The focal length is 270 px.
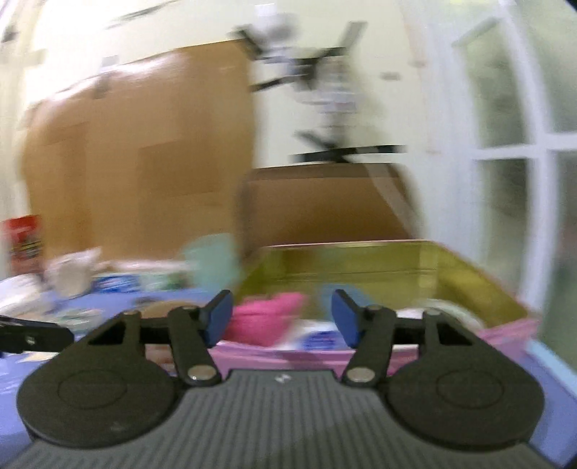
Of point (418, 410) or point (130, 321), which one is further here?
point (130, 321)

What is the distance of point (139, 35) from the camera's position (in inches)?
19.08

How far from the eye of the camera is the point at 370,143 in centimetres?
53.2

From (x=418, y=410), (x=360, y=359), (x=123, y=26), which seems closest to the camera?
(x=418, y=410)

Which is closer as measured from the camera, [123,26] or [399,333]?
[399,333]

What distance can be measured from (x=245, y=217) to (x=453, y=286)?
1.310 ft

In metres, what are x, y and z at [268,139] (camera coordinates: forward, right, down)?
(0.535, -0.026, -0.191)

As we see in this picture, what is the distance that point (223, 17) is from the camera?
482mm

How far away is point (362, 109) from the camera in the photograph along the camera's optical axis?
52.0 cm

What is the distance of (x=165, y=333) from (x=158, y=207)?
1.788 ft

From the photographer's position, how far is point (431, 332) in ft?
0.227

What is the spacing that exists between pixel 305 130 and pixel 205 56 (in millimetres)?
290

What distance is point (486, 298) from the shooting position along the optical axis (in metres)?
0.224

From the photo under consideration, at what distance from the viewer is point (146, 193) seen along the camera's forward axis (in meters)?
0.552

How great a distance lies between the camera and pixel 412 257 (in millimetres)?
437

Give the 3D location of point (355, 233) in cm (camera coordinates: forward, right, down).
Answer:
(51.8, 14.5, 0.4)

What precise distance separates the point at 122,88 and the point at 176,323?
67.1cm
